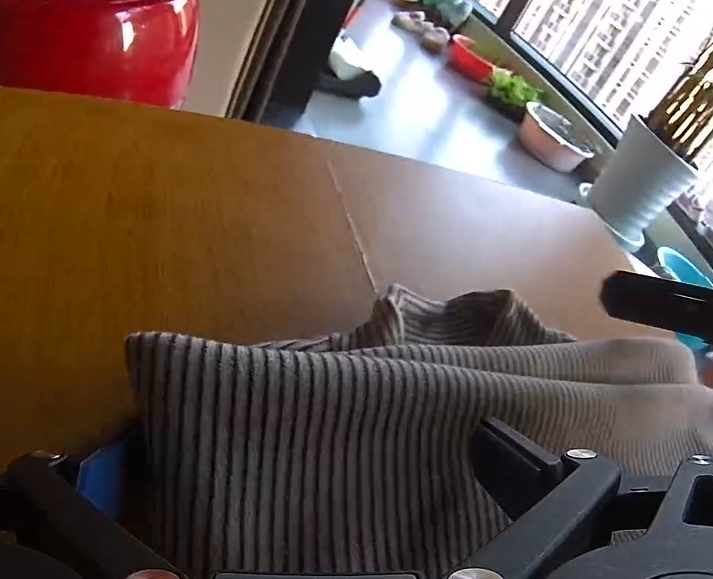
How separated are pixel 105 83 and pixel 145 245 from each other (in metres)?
0.18

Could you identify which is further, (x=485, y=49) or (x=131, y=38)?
(x=485, y=49)

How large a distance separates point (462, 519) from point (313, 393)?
0.06 metres

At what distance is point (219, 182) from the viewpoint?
0.833 ft

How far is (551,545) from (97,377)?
5.72 inches

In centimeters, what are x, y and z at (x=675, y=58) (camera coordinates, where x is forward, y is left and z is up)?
(192.1, -139.0, 98.3)

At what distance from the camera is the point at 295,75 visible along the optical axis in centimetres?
132.8

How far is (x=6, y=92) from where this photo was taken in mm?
232

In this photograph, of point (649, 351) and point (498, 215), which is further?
point (498, 215)

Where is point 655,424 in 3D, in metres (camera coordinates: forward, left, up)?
(0.199, -0.125, -0.055)

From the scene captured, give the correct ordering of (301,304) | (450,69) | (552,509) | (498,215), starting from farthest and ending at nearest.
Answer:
(450,69) > (498,215) > (301,304) > (552,509)

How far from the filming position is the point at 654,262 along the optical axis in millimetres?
1641

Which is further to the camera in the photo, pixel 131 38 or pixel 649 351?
pixel 131 38

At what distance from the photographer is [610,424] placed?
189 mm

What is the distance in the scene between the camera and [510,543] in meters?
0.07

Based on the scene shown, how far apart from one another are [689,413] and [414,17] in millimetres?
2860

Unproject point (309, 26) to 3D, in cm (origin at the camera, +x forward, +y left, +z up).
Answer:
(120.8, 10.4, 62.9)

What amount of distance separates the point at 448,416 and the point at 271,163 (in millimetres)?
183

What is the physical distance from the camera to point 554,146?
2008mm

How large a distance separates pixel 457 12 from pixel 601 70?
0.94 m

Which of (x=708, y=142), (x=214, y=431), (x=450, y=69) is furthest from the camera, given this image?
(x=450, y=69)

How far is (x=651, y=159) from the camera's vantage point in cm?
157.9

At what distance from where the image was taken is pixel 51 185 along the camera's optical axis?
0.21 meters
